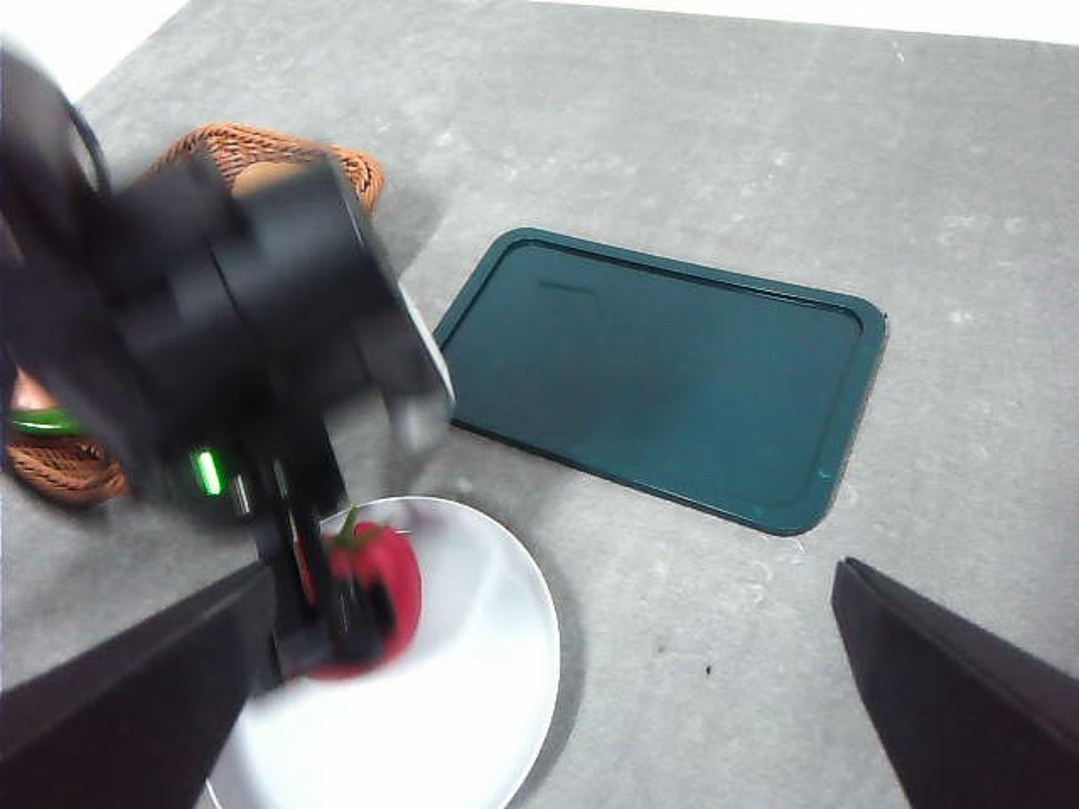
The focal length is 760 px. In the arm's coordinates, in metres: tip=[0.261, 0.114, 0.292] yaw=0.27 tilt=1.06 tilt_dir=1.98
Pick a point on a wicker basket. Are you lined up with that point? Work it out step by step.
Wicker basket: at (69, 471)
Where the gripper would land, going straight down: below the image
Offset right in the image ≈ -0.342 m
Offset up in the image ≈ 0.195 m
Image right, in the arm's axes = (cos(yaw), sin(yaw)) = (cos(0.27), sin(0.27)) = (0.964, 0.267)
Image up, in the arm's axes = (-sin(yaw), cos(yaw)) = (-0.267, 0.964)
Move = offset right · image right + offset up · image up = -0.342 · (0.964, 0.267) + 0.195 · (-0.267, 0.964) = (-0.382, 0.097) m
Target = tip + move = (0.261, 0.114) + (-0.382, 0.097) = (-0.121, 0.211) m
Length of the move = √((-0.382)² + 0.097²) = 0.394 m
Lined up (within 0.02 m)? 0.394 ≥ 0.02, so no
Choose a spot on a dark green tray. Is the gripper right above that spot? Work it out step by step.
Dark green tray: at (705, 388)
Where the gripper would land, going straight down: below the image
Offset right in the image ≈ 0.035 m
Offset up in the image ≈ 0.231 m
Image right, in the arm's axes = (cos(yaw), sin(yaw)) = (cos(0.27), sin(0.27)) = (0.964, 0.267)
Image up, in the arm's axes = (-sin(yaw), cos(yaw)) = (-0.267, 0.964)
Move = offset right · image right + offset up · image up = 0.035 · (0.964, 0.267) + 0.231 · (-0.267, 0.964) = (-0.028, 0.232) m
Target = tip + move = (0.261, 0.114) + (-0.028, 0.232) = (0.233, 0.346) m
Length of the move = √((-0.028)² + 0.232²) = 0.234 m
Lined up (within 0.02 m)? 0.234 ≥ 0.02, so no
